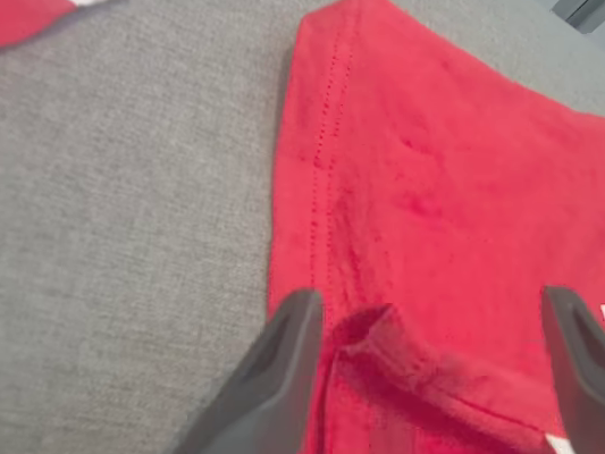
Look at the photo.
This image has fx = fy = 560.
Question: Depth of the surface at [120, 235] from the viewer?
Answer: Depth: 14.9 centimeters.

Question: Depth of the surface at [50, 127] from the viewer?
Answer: Depth: 15.5 centimeters.

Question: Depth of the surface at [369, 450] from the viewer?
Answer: Depth: 13.5 centimeters.

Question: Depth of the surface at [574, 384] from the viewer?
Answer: Depth: 7.7 centimeters.

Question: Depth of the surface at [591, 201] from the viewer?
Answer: Depth: 21.7 centimeters.

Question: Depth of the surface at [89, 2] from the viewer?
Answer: Depth: 17.0 centimeters.

